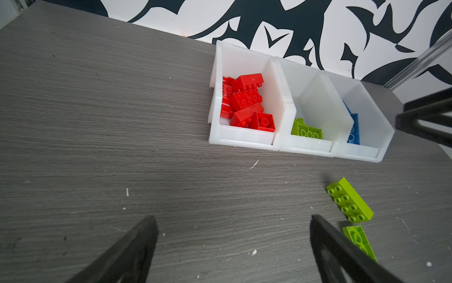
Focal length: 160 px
The z-distance from the camera to the green lego at (347, 198) is 25.9 centimetres.
A grasp on the green lego at (347, 198) requires a jaw opening of about 3.6 centimetres.
